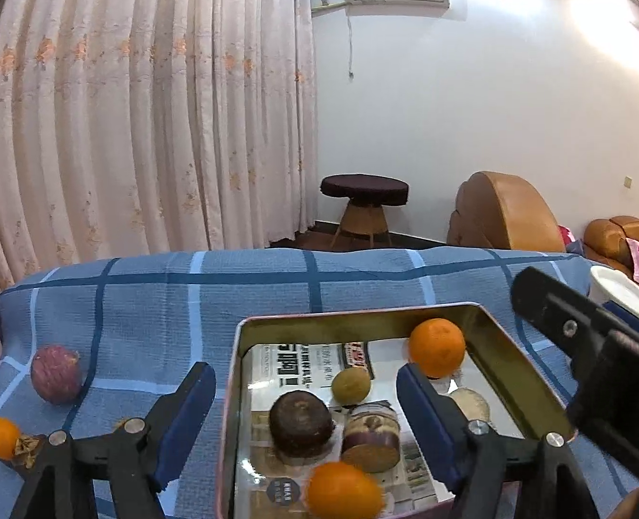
depth of the small green-brown fruit located at x=350, y=385
I need it in millimetres. A rough figure will do. Number only. 183
Distance from camera to the metal tray located at x=525, y=376: does it exceed 340 millimeters? True or false? False.
In terms of depth, which comes first from the camera: the dark round fruit located at x=300, y=422 or the surface at x=398, y=157? dark round fruit located at x=300, y=422
Kindly provide the distance between the surface at x=321, y=97 and the dark round fruit located at x=300, y=422. I need it in millimetres. A rough figure will do. Number only. 2541
Is the surface at x=354, y=115 in front of the surface at x=360, y=424, as seen from the camera? True or false? False.
